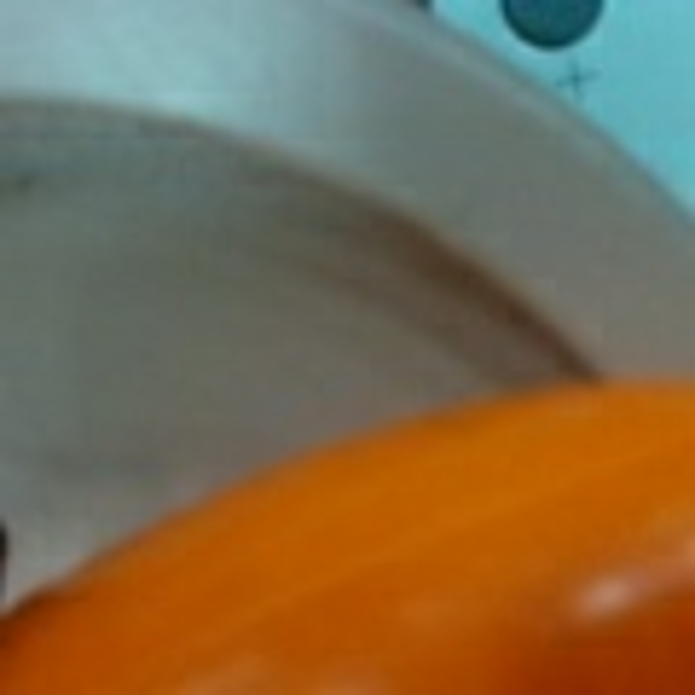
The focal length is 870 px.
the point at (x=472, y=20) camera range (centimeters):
8.2
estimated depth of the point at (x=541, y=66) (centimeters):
8.1
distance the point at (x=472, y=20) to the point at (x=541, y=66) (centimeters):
0.8
